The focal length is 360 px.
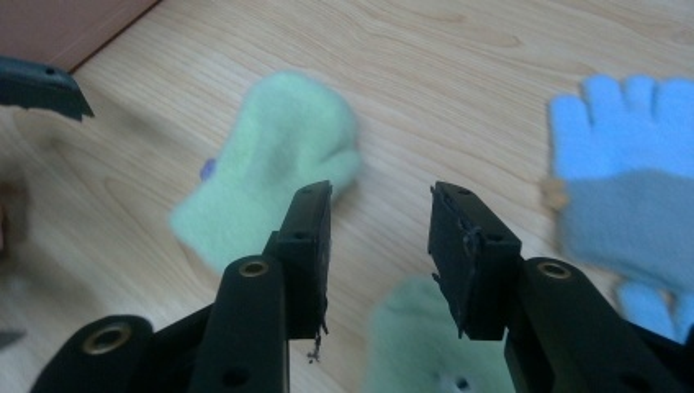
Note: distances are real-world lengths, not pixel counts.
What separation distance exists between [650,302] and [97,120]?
315 millimetres

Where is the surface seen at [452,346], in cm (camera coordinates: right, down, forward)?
(4.1, 5.8, 13.8)

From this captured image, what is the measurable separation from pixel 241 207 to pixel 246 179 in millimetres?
15

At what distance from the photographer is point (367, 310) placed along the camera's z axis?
6.69 inches

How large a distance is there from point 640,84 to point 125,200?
307mm

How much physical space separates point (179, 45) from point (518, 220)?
0.246m

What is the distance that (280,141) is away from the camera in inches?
7.10

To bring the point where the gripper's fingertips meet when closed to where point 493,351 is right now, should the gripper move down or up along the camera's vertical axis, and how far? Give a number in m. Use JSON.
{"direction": "down", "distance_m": 0.053}

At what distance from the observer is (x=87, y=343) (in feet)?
0.177

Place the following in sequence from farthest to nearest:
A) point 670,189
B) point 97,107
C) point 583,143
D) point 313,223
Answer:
point 97,107 > point 583,143 > point 670,189 > point 313,223

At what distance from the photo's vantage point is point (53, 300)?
178 mm

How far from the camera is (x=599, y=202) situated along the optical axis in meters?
0.172

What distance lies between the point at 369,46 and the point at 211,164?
5.12 inches

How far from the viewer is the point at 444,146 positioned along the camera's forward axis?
205 millimetres

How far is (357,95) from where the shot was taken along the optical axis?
0.731 feet

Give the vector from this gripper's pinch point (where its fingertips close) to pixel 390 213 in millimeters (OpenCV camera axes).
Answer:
(15, 3, 77)

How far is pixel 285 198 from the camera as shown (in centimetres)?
17.2

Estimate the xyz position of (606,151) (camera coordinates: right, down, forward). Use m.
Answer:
(0.139, -0.024, 0.189)

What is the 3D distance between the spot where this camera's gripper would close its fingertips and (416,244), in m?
0.077

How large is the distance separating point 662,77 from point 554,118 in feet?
0.267

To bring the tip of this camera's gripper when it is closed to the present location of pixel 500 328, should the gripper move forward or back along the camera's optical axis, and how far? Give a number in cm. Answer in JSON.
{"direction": "back", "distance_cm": 3.6}

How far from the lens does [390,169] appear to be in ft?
0.658

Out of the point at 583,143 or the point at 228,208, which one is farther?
the point at 583,143

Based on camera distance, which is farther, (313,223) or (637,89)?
(637,89)

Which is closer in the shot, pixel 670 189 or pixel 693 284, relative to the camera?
pixel 693 284

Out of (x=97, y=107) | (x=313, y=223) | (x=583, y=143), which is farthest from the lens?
(x=97, y=107)

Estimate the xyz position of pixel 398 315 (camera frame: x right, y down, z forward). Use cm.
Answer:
(2.2, 4.9, 14.7)
